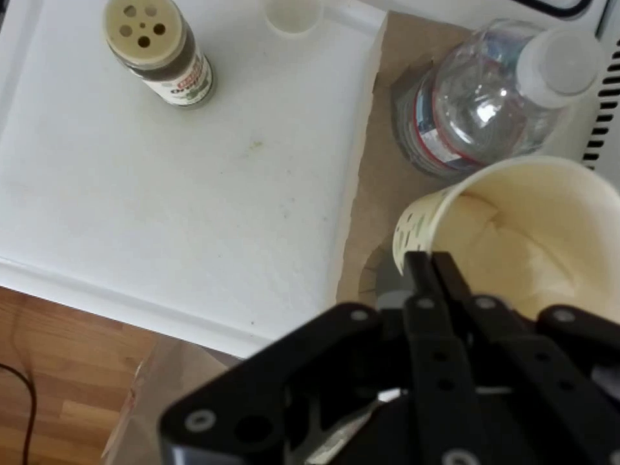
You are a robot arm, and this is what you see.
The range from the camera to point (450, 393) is 8 centimeters.
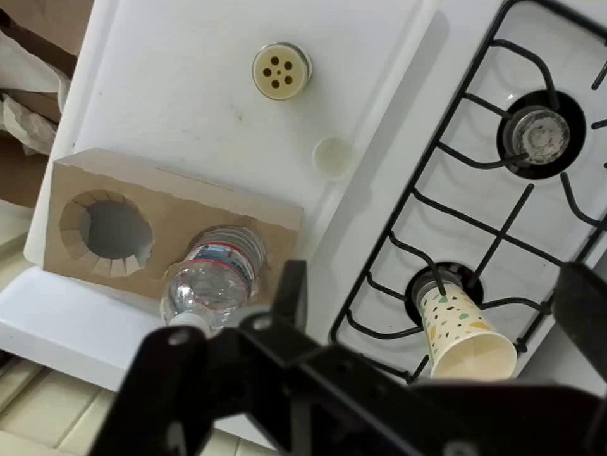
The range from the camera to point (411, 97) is 49 centimeters.
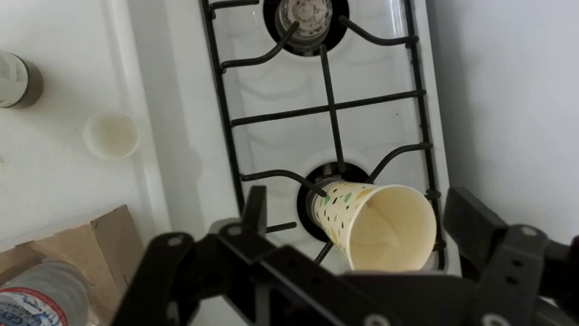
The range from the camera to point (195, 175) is 36 centimeters.
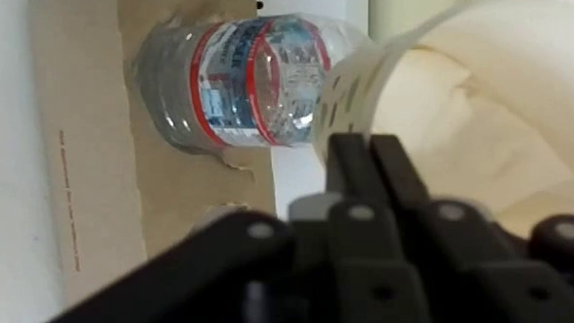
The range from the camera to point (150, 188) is 35 centimeters.
